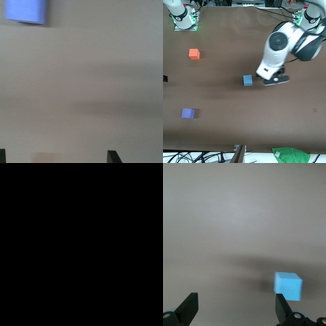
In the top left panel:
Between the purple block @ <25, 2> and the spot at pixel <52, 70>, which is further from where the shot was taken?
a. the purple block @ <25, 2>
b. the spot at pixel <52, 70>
b. the spot at pixel <52, 70>
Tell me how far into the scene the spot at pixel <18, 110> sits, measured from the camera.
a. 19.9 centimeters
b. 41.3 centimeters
b. 41.3 centimeters
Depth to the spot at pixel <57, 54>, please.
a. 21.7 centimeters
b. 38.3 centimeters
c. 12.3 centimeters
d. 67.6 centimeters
b. 38.3 centimeters
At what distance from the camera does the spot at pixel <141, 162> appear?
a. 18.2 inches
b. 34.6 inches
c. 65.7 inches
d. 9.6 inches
a. 18.2 inches
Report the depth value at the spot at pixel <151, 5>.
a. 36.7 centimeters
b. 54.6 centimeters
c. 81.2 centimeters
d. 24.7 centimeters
a. 36.7 centimeters
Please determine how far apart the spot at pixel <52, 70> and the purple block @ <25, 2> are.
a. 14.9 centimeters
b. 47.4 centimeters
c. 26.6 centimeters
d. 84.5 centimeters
a. 14.9 centimeters
